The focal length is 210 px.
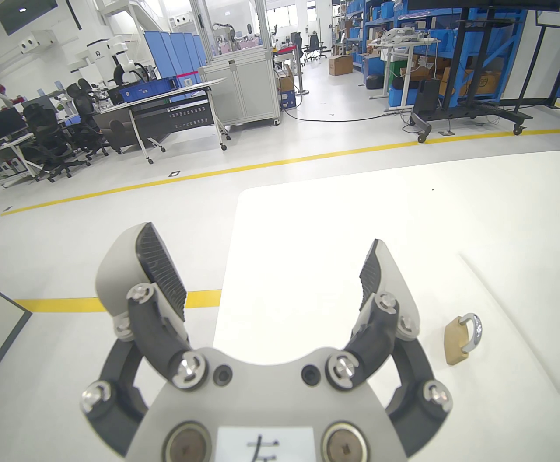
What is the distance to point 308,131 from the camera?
96.44 inches

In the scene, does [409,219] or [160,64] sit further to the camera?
[160,64]

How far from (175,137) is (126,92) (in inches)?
39.57

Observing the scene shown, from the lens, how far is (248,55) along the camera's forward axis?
222.3 cm

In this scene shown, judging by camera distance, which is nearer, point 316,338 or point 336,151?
point 316,338

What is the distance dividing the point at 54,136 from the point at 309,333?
425.7cm

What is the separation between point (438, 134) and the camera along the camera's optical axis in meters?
1.957

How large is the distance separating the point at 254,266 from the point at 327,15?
7545 mm

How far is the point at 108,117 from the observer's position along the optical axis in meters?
2.663

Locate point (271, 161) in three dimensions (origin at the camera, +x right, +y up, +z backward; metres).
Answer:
(-0.001, 0.696, -2.081)

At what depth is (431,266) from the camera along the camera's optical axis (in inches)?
11.79

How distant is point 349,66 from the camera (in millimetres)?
4756

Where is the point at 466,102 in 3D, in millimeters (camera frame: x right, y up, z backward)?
(1945, 1292, -1924)

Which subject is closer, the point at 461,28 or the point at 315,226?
the point at 315,226

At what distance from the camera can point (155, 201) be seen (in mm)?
1912

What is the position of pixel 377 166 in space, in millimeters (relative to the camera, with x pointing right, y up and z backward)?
(892, 555, -1749)

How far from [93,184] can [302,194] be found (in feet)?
10.044

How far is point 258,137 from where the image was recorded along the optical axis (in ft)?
8.436

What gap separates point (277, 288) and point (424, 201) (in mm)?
327

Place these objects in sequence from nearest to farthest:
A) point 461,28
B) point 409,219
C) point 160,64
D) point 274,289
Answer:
point 274,289, point 409,219, point 461,28, point 160,64

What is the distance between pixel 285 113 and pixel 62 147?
337.8 cm

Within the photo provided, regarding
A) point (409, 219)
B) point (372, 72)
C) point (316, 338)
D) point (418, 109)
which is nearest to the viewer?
point (316, 338)

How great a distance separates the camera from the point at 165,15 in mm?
4894
